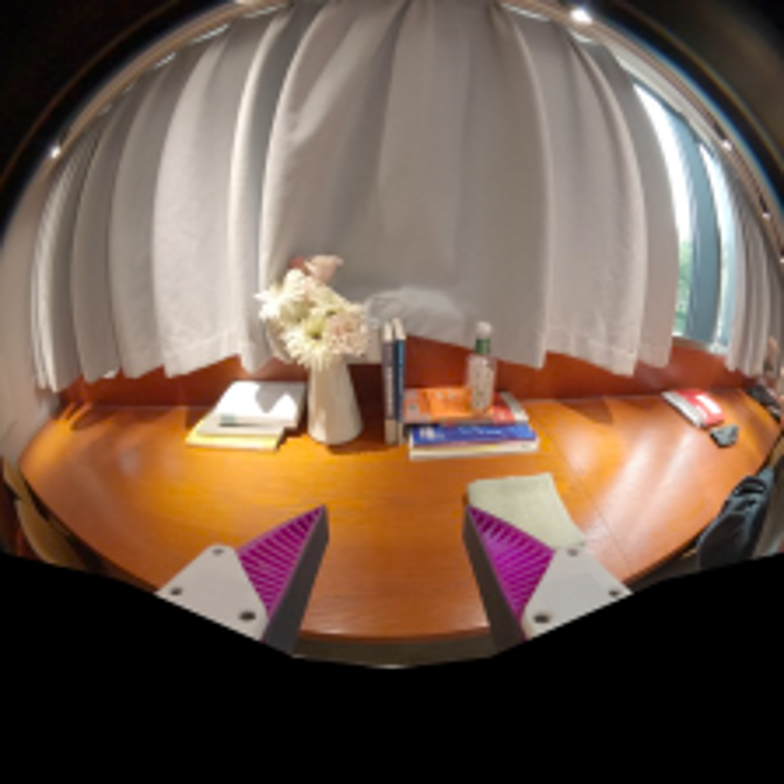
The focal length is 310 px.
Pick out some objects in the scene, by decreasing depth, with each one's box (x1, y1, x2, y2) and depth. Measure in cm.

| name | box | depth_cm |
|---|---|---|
| book | [402, 388, 528, 427] | 73.9 |
| book | [214, 382, 308, 427] | 71.3 |
| white vase | [308, 360, 364, 444] | 65.9 |
| book | [410, 424, 536, 448] | 65.7 |
| book | [186, 427, 284, 452] | 65.6 |
| clear bottle | [466, 322, 497, 413] | 63.2 |
| light green cloth | [469, 472, 584, 546] | 48.2 |

